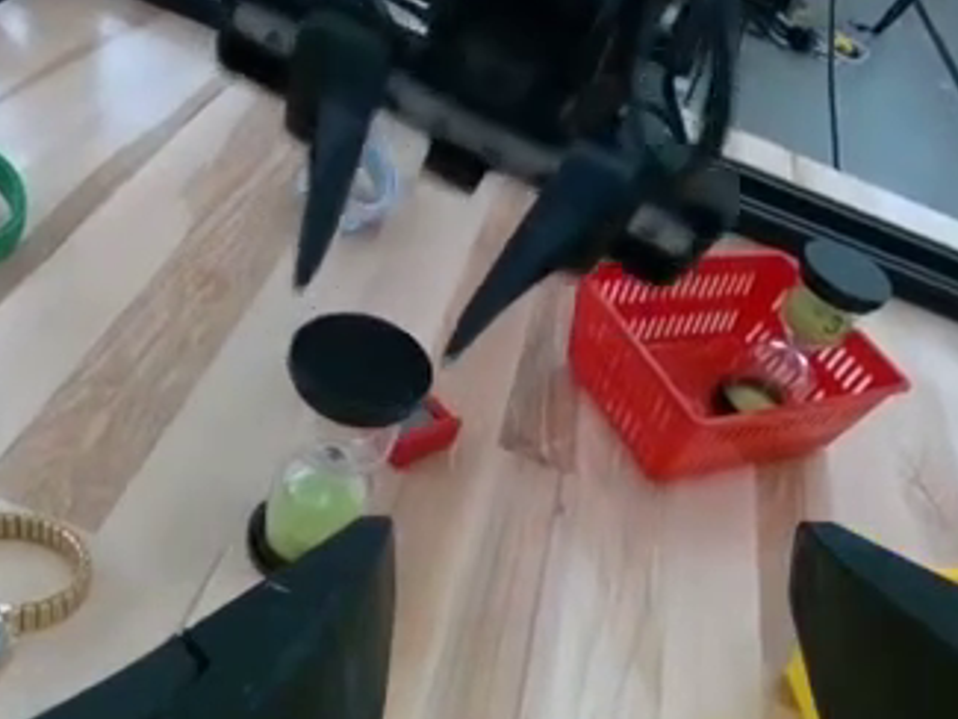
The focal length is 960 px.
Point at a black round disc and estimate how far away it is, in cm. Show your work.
Position in the image: (358, 358)
Edges: (290, 348), (424, 393)
Span in the image = sqrt((424 - 290)**2 + (393 - 348)**2) = 141 px
Actual span ~ 4.4 cm
Distance from the camera = focal length * actual span / span in the image = 960 * 4.4 / 141 = 30.0 cm
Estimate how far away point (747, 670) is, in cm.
39.6
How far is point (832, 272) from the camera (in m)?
0.450
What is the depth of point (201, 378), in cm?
41.2
